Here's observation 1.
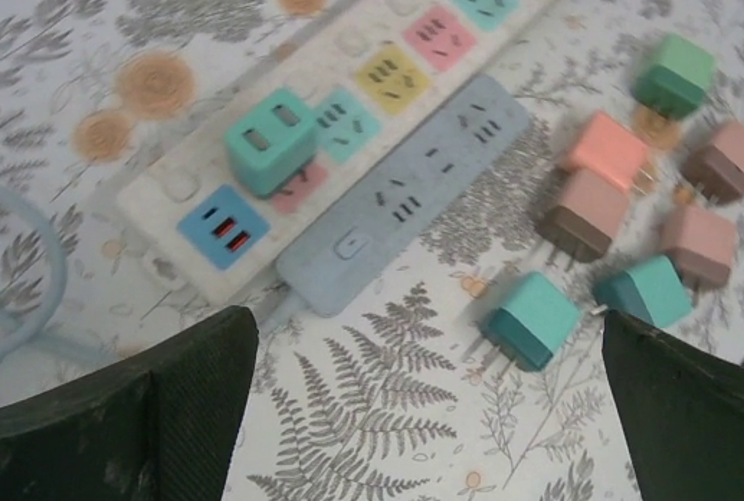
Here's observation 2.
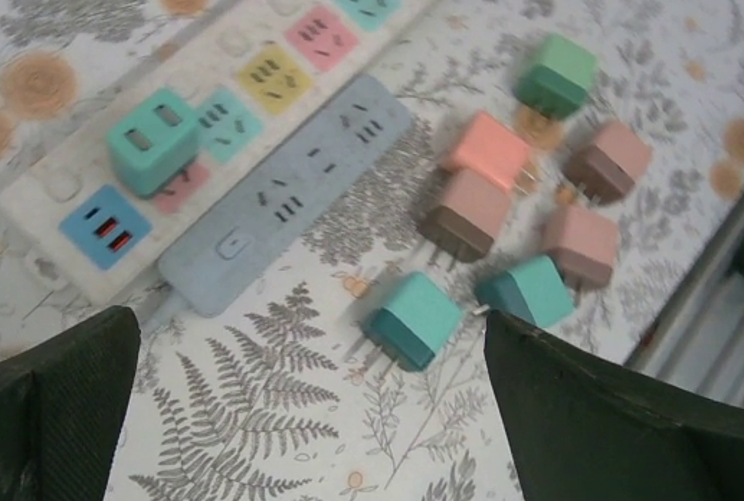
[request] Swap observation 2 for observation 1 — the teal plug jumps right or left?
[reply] right
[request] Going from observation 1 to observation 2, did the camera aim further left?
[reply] no
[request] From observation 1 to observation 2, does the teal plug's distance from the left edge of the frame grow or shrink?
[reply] shrink
